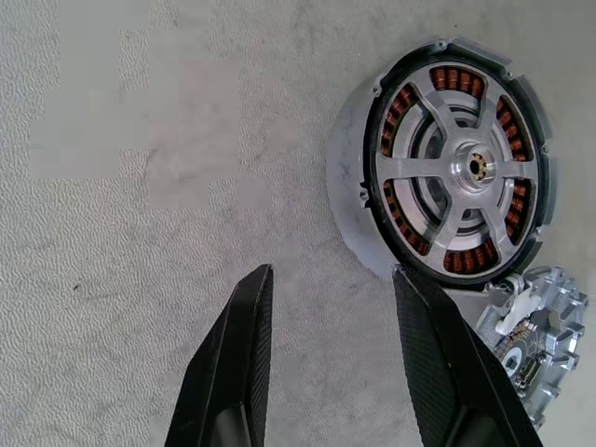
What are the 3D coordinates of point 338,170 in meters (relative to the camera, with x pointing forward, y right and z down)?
(0.139, 0.017, -0.020)

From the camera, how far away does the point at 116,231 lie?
0.387 feet

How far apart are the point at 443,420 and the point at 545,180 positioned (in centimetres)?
14.2

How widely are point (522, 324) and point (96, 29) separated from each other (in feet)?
0.66

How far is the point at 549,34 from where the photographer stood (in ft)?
0.68

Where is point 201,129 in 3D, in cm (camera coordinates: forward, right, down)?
(12.9, -3.2, -3.3)

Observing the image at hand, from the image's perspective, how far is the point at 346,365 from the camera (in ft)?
0.47

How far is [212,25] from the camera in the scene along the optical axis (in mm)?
132

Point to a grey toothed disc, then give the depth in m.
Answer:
(533, 328), 0.166 m

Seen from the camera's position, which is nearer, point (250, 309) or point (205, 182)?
point (250, 309)

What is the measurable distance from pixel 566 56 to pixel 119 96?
23.8 cm

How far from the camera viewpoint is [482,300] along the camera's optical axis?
16.5cm

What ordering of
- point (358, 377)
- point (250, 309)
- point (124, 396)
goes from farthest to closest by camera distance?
point (358, 377), point (124, 396), point (250, 309)

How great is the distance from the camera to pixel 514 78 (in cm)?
15.8

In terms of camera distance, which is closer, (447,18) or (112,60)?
(112,60)

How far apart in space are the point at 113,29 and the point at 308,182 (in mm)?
84

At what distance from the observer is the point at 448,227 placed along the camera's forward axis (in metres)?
0.13

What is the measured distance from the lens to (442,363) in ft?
0.22
